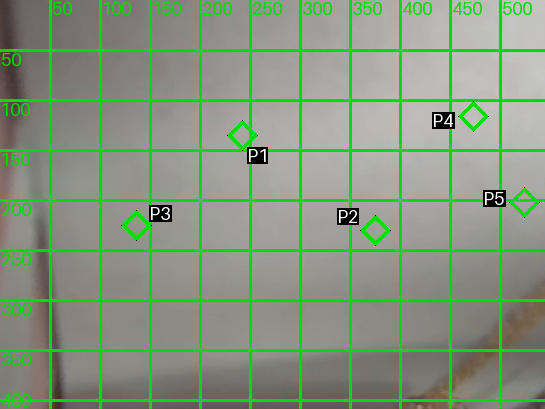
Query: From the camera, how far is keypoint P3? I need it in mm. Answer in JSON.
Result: {"result_mm": 73}
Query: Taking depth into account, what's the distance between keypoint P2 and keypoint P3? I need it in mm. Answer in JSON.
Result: {"result_mm": 29}
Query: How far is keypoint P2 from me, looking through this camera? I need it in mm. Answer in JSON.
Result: {"result_mm": 72}
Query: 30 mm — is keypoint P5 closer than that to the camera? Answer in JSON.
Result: {"result": false}
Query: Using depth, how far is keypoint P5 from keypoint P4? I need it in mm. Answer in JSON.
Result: {"result_mm": 18}
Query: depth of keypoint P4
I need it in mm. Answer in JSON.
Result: {"result_mm": 56}
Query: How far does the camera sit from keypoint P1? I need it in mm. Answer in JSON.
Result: {"result_mm": 60}
